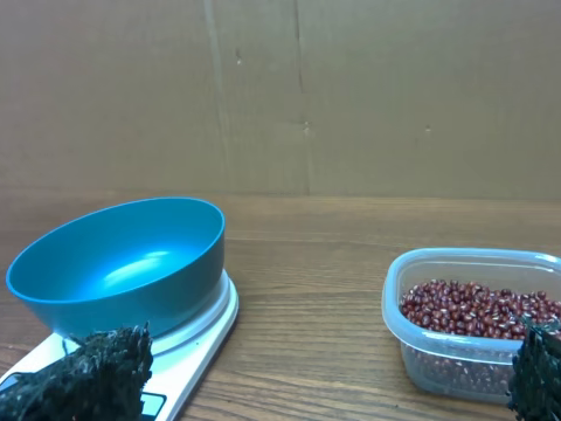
How far is the white scale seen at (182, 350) from where the fingertips are? (in mm) Roughly is fine.
267

How far is the blue bowl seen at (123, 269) from where the fingertips are? (in mm) Roughly is fine.
364

